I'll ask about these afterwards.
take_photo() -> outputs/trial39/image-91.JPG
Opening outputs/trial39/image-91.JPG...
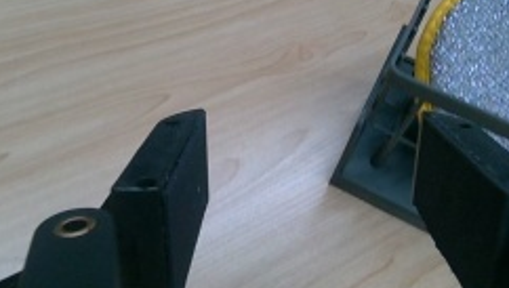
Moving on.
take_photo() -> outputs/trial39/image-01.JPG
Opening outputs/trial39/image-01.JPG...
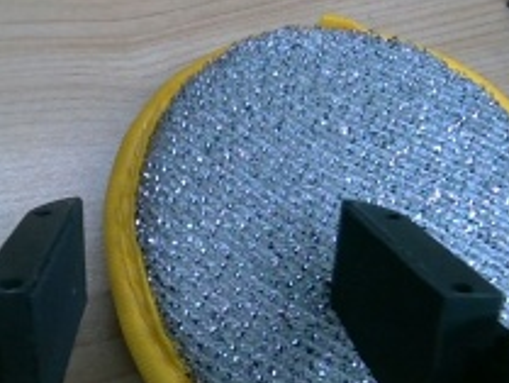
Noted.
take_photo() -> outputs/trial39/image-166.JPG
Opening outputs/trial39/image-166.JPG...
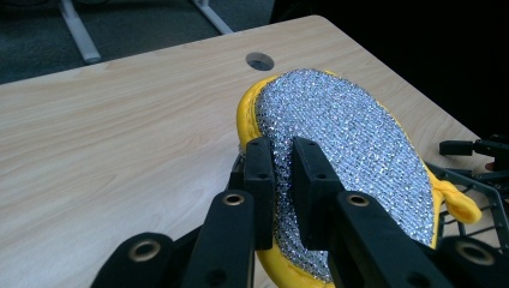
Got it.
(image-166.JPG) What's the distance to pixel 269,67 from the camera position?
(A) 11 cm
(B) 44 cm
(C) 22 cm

(B) 44 cm

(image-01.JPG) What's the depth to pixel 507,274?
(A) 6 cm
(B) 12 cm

(B) 12 cm

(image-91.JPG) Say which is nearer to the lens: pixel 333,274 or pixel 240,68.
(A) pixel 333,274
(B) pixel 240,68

(A) pixel 333,274

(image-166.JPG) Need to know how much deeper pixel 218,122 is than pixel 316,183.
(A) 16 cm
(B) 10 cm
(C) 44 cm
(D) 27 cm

(D) 27 cm

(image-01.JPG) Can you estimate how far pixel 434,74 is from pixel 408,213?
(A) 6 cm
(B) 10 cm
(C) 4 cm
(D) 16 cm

(C) 4 cm

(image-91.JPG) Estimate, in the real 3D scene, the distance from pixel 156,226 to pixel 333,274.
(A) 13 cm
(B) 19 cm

(B) 19 cm

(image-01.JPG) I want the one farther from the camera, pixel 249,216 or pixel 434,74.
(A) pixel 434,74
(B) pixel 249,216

(A) pixel 434,74

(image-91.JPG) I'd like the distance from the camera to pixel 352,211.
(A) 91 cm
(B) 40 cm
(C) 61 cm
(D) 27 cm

(D) 27 cm

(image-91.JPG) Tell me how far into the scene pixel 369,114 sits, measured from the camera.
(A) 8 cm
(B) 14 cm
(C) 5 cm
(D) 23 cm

(D) 23 cm

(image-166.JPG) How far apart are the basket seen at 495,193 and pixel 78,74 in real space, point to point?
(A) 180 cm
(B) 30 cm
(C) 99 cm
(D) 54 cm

(D) 54 cm

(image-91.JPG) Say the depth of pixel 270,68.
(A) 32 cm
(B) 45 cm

(A) 32 cm

